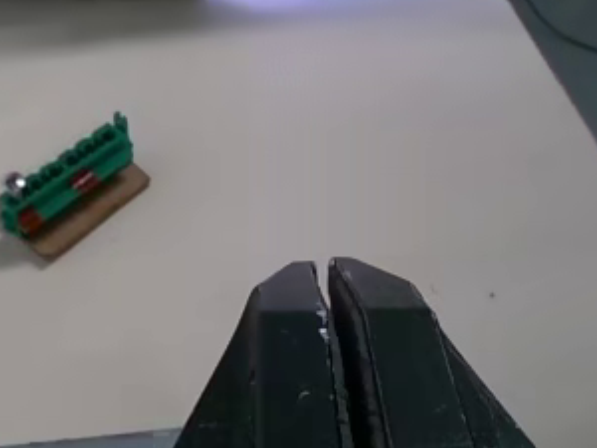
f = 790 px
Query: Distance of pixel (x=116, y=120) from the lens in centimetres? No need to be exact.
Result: 25
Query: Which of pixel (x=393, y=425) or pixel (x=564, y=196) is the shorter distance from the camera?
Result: pixel (x=393, y=425)
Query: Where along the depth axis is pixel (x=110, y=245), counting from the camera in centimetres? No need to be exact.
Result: 23
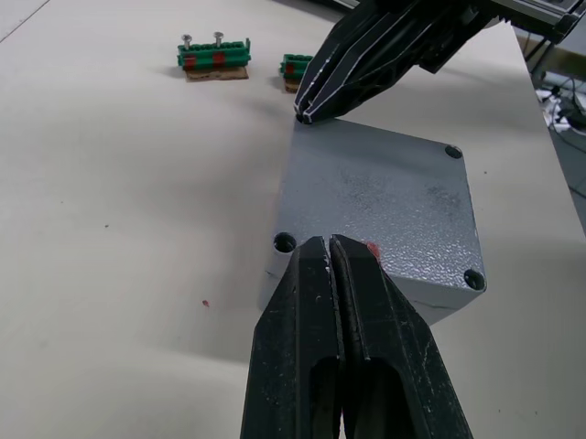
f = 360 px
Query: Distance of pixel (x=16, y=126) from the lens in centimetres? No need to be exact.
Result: 20
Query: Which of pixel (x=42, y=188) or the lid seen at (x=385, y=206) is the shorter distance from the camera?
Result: lid seen at (x=385, y=206)
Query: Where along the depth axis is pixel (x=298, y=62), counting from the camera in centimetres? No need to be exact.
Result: 24
